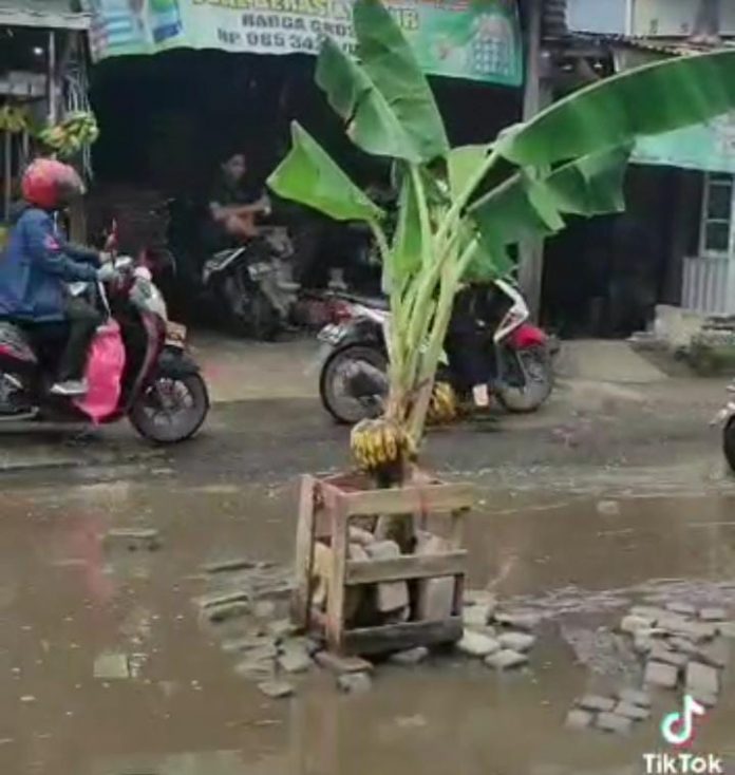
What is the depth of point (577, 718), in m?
5.762
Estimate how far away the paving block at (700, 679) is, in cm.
616.4
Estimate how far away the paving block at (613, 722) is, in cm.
571.1
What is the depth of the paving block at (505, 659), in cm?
636.3
